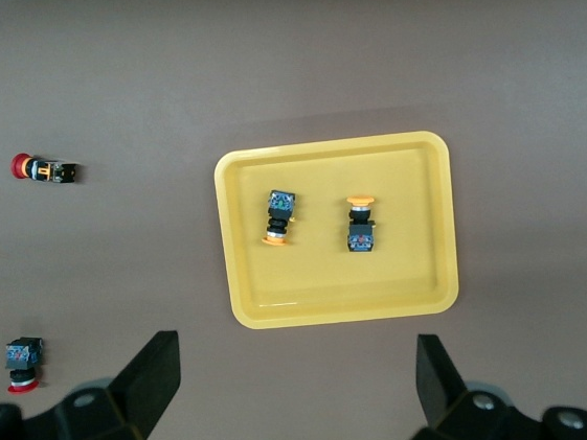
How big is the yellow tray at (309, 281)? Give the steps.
Actual size ≈ 33.0 cm
Edges: (223, 242), (453, 219)
Apparent size = √((453 - 223)² + (242 - 219)²) = 231 px
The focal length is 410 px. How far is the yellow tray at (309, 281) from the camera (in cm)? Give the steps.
Depth = focal length · actual size / apparent size = 410 · 33.0 / 231 = 58.6 cm
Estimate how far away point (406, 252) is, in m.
0.605
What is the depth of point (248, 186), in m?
0.604
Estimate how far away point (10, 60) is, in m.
0.599
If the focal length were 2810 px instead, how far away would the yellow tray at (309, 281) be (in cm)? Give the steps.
Depth = focal length · actual size / apparent size = 2810 · 33.0 / 231 = 401.4 cm
